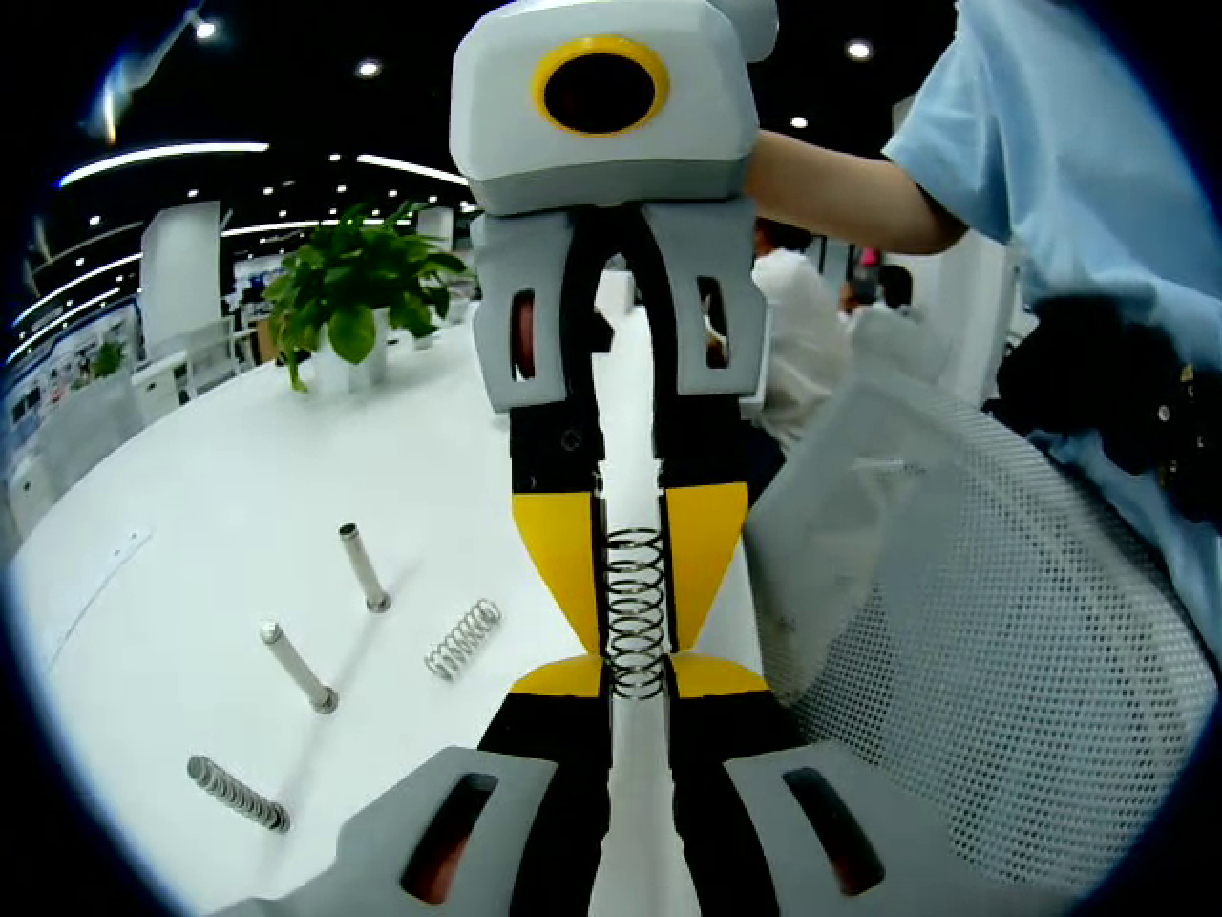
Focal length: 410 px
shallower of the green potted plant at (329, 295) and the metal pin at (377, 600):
metal pin
